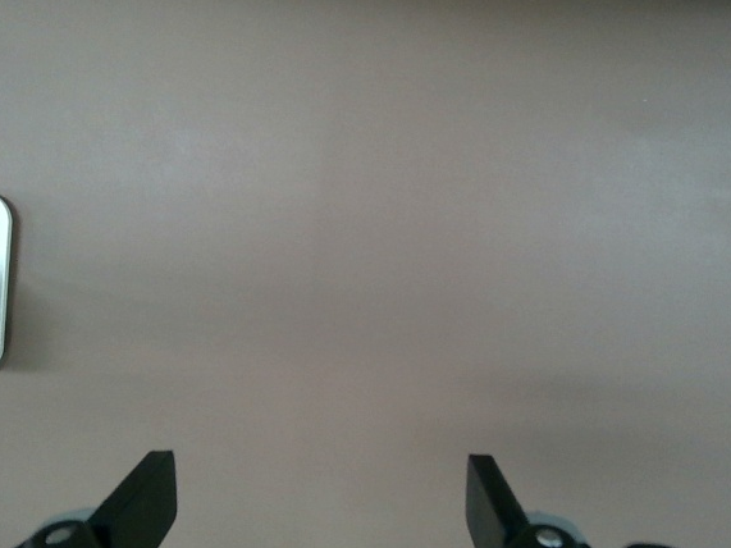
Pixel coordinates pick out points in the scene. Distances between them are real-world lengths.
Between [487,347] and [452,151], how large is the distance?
23.2 cm

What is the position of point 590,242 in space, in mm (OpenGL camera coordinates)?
(262, 36, -578)

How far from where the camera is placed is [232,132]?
22.52 inches

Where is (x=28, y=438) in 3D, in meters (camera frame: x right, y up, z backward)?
(-0.420, -0.205, -0.602)

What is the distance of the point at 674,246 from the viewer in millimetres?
578

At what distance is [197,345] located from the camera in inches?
23.28

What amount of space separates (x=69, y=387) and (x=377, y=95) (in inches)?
20.07

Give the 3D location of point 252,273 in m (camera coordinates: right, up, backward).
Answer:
(-0.133, 0.001, -0.584)

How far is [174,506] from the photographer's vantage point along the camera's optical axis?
0.15 meters

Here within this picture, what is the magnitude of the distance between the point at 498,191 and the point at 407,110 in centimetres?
13.9

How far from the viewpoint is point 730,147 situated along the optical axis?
569mm

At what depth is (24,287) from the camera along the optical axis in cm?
58.8

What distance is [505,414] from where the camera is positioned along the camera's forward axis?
23.39 inches

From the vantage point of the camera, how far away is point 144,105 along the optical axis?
22.46 inches

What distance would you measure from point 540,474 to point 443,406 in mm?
148

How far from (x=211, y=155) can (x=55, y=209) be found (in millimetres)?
199

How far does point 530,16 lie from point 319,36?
238 millimetres

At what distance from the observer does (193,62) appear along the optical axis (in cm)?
56.6
